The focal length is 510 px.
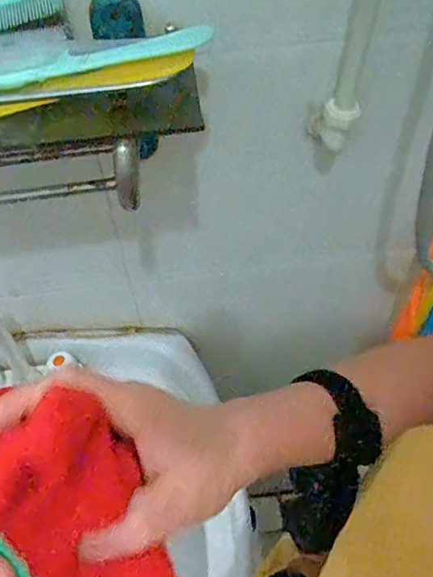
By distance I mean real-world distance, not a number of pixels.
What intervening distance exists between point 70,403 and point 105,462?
0.100ft

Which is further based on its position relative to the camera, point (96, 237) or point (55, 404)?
point (96, 237)

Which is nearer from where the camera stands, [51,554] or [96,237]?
[51,554]

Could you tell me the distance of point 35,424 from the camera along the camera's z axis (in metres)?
0.230

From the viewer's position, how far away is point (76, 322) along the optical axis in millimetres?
702

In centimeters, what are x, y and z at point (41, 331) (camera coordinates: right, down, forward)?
(-23.7, 5.6, 69.8)

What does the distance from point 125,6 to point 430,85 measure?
30.5 centimetres

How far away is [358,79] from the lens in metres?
0.485

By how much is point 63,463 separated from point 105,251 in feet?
1.316

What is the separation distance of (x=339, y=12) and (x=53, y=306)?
0.489 m

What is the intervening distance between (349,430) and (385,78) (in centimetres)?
33.6

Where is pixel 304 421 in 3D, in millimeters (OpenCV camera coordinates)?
(54, 80, 335)

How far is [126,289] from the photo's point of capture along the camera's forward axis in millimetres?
663

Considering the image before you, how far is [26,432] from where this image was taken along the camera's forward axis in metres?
0.228

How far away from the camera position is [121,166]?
1.109 ft

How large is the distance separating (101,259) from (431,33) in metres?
0.426

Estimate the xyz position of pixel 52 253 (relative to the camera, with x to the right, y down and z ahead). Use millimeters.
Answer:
(-197, -43, 606)

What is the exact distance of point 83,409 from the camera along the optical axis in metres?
0.241

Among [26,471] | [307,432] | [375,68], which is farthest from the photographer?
[375,68]

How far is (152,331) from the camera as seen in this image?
0.729 meters

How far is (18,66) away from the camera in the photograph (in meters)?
0.340

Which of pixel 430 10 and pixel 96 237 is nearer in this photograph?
pixel 430 10

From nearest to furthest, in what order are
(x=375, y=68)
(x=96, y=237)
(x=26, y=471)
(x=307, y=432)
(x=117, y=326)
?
(x=26, y=471), (x=307, y=432), (x=375, y=68), (x=96, y=237), (x=117, y=326)
